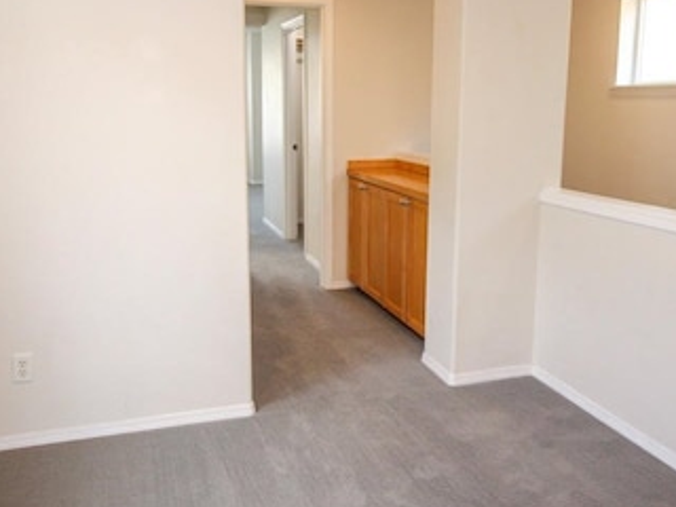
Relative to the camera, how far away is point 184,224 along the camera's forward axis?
103 inches

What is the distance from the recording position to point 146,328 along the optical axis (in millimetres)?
2674

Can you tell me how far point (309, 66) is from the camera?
16.3 feet

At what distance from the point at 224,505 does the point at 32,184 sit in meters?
1.41

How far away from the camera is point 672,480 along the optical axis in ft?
8.04

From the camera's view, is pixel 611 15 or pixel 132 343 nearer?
pixel 132 343

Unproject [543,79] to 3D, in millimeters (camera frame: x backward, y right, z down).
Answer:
(-3054, 1027, -877)

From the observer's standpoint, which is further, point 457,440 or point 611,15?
point 611,15

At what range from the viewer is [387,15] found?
177 inches

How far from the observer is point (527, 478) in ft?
8.04

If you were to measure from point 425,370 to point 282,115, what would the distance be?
12.1ft

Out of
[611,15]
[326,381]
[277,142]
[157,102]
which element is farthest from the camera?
[277,142]

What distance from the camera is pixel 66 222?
8.11 feet

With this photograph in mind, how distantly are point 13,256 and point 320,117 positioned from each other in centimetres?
279

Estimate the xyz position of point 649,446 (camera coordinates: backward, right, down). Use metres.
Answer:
(-2.65, 1.28, 0.78)

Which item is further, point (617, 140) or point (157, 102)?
point (617, 140)

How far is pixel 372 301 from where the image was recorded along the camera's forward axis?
14.9 ft

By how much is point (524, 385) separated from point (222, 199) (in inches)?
71.2

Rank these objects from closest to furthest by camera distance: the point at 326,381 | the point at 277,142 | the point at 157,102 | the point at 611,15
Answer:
the point at 157,102, the point at 326,381, the point at 611,15, the point at 277,142

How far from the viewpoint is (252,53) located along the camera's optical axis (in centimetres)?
910

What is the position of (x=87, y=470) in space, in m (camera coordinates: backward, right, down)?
(-2.46, -0.97, 0.83)

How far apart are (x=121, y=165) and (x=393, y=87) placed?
266 centimetres

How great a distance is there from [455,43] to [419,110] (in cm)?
181
